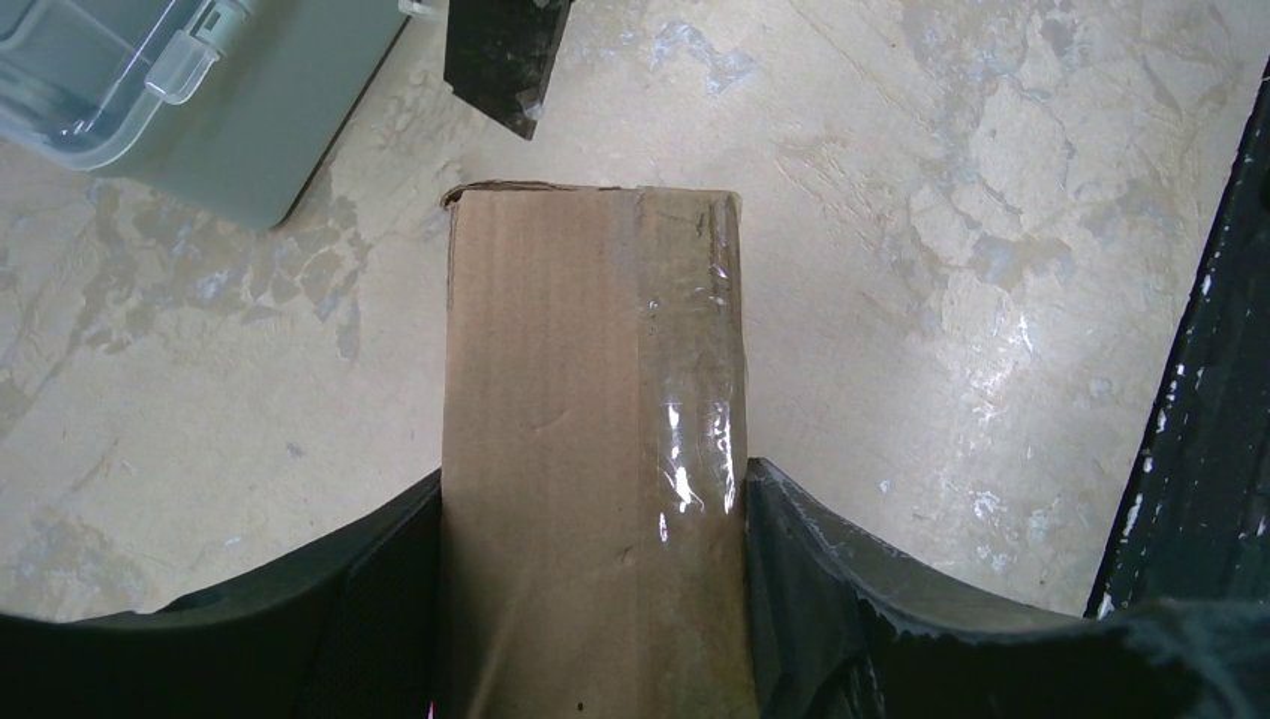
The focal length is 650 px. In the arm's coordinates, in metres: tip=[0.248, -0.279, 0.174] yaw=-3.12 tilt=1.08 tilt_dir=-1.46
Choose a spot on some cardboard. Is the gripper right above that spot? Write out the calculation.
Cardboard: pixel (593, 445)
Going straight down, the gripper lands at: (610, 470)
Gap right in the image ≈ 0.002 m
Gap up in the image ≈ 0.003 m
Image right, in the arm's axes = (cos(yaw), sin(yaw)) = (cos(-3.12), sin(-3.12)) = (-1.000, -0.022)
Image up, in the arm's axes = (-sin(yaw), cos(yaw)) = (0.022, -1.000)
Move = gap right × image right + gap up × image up = 0.002 × (-1.000, -0.022) + 0.003 × (0.022, -1.000) = (-0.002, -0.003) m
New position = tip + move = (0.248, -0.279) + (-0.002, -0.003) = (0.246, -0.282) m
Length of the move = √((-0.002)² + (-0.003)²) = 0.004 m
Lined up (within 0.02 m)? 0.004 < 0.02, so yes
